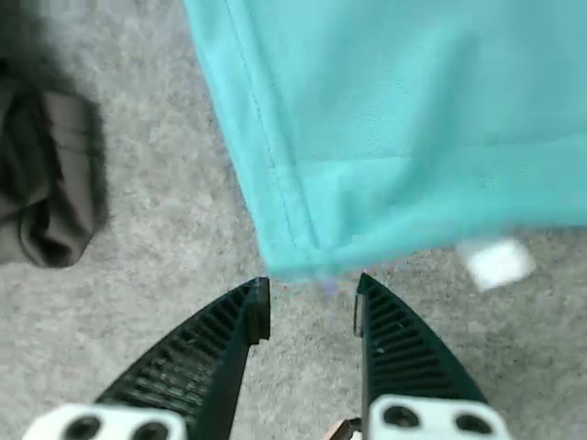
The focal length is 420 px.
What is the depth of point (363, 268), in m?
0.17
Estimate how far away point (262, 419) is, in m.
0.20
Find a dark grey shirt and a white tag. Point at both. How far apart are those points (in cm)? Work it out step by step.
Dark grey shirt: pixel (46, 203), depth ≈ 14.9 cm
White tag: pixel (495, 261), depth ≈ 16.4 cm
Gap in the image plane ≈ 16.9 cm
Depth gap = 16.4 − 14.9 = 1.5 cm
Total distance = √(gap in the image plane² + depth gap²) = √(16.9² + 1.5²) = 17.0 cm
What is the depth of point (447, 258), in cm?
16.5
